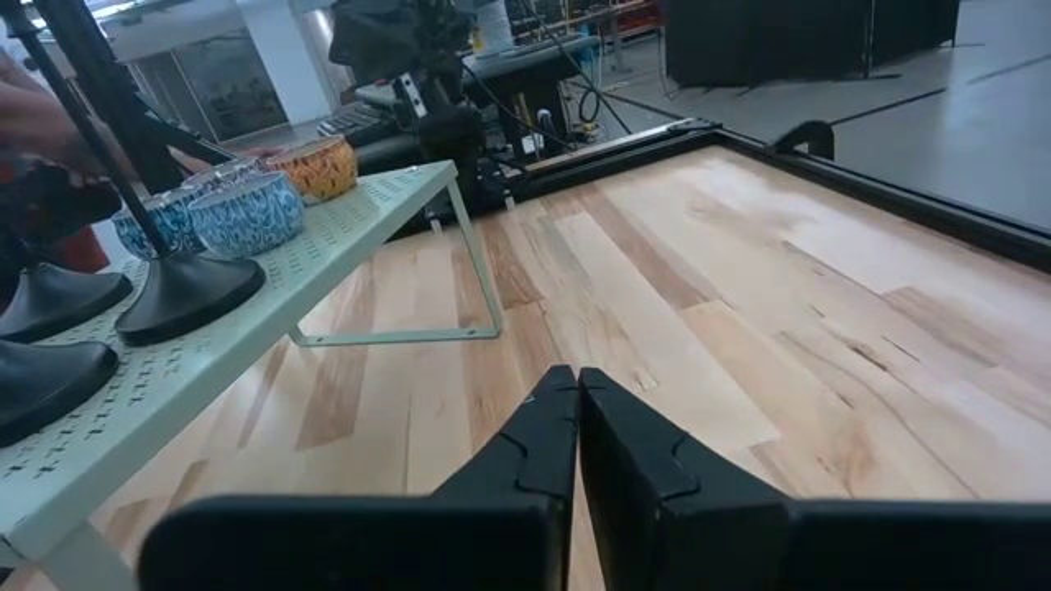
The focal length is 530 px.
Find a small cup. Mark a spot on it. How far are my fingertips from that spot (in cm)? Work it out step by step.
Where the fingertips would meet: pixel (578, 387), depth ≈ 10.9 cm
Small cup: pixel (247, 219), depth ≈ 30.4 cm
Ahead = object depth - fingertip depth = 30.4 - 10.9 = 19.5 cm
Right of the fingertips ≈ -17.1 cm
Down from the fingertips ≈ -6.3 cm
Straight-line distance = √(ahead² + right² + down²) = √(19.5² + (-17.1)² + (-6.3)²) = 26.7 cm
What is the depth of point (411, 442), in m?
0.363
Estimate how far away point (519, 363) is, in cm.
41.2
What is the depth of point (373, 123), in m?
1.085
